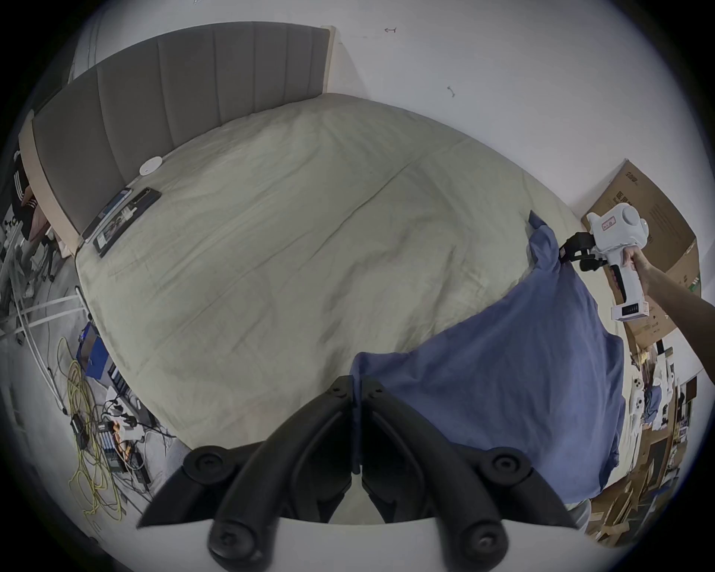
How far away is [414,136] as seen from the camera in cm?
49.7

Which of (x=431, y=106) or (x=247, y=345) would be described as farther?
(x=431, y=106)

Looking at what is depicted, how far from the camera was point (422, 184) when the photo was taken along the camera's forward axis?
341mm

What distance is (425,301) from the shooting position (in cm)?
21.9

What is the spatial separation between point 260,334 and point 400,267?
0.161 meters

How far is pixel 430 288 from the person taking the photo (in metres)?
0.228

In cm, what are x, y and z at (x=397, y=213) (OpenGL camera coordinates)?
(5.5, 10.2, -28.2)

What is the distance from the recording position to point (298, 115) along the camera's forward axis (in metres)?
0.476

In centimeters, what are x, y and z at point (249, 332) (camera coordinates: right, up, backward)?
(-9.7, -4.1, -17.1)

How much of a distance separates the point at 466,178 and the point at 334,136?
0.318 meters

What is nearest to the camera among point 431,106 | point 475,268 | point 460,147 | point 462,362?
point 462,362

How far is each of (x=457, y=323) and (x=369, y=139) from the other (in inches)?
17.45

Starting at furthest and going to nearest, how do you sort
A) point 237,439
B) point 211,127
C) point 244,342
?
point 211,127, point 244,342, point 237,439

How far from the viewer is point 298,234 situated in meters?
0.236

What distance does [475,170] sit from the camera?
45.6cm

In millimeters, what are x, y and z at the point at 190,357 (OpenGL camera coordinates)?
(-152, -64, -147)

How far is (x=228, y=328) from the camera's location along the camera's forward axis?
0.553ft

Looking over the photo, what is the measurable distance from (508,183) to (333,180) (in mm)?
536

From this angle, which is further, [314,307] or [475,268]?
[475,268]

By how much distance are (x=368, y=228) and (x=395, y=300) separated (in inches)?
3.99

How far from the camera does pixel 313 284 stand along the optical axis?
206 millimetres

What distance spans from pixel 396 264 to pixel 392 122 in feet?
1.952

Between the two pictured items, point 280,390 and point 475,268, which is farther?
point 475,268
